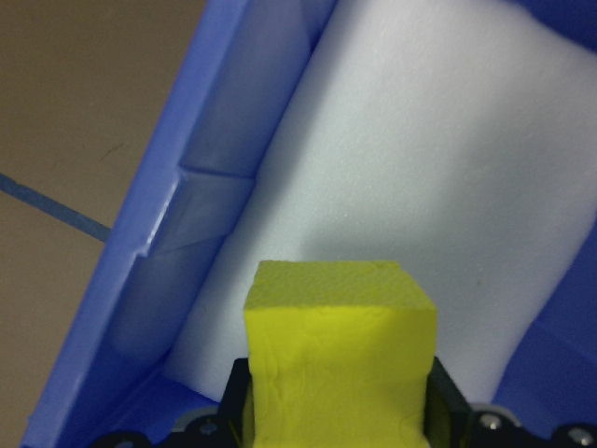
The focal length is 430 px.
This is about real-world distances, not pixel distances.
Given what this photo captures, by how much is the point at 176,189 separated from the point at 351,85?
0.130 m

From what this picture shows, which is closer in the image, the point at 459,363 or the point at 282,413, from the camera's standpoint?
the point at 282,413

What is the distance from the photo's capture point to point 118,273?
0.132 meters

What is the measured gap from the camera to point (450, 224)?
0.229 metres

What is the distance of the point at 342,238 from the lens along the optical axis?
23.3 cm

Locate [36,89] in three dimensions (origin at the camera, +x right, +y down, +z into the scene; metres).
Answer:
(-0.165, -0.084, 0.267)

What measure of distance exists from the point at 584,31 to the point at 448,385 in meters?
0.192

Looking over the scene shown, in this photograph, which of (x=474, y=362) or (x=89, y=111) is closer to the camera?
(x=474, y=362)

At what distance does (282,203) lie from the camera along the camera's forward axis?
23.3 centimetres

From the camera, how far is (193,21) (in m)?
0.256

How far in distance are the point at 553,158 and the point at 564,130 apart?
0.015 m

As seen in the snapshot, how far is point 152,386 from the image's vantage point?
232 millimetres

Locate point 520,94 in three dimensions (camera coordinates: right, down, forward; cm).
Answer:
(11.2, -6.7, 22.1)

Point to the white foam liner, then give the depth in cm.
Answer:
(438,177), 22.8 cm

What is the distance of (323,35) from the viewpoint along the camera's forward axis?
22.4 centimetres

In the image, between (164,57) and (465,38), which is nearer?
(465,38)

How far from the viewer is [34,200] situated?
274 millimetres

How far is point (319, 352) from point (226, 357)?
12.6 cm
